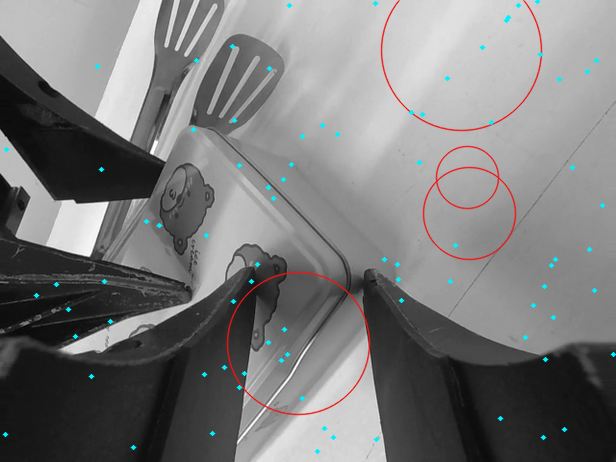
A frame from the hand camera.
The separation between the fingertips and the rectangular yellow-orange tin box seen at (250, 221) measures 34 mm.
